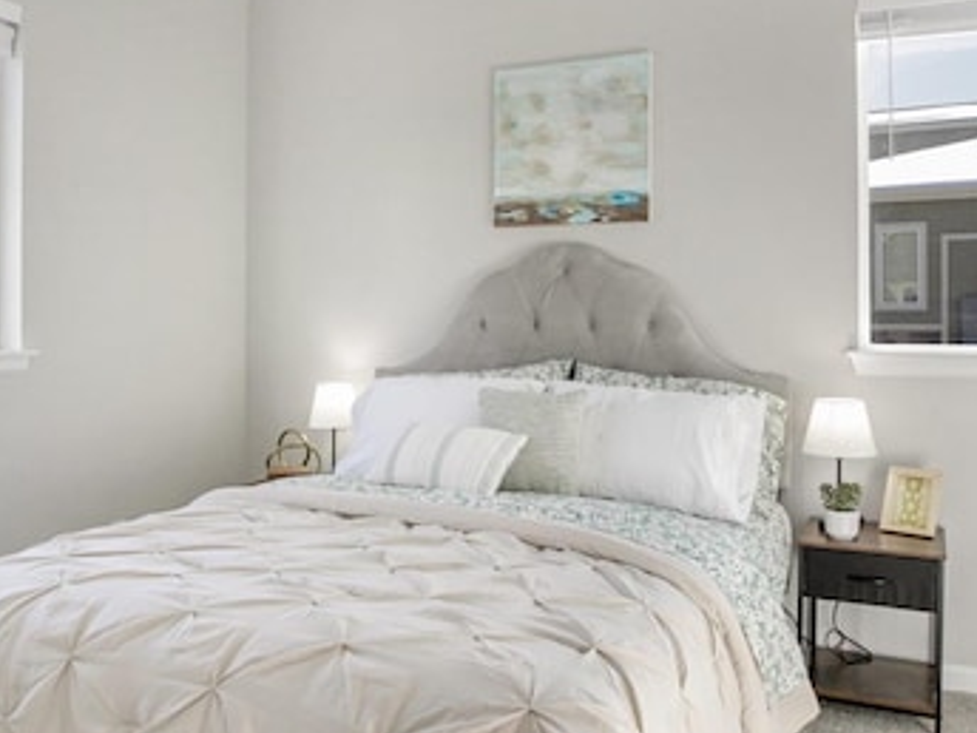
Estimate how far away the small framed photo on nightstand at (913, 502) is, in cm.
285.7
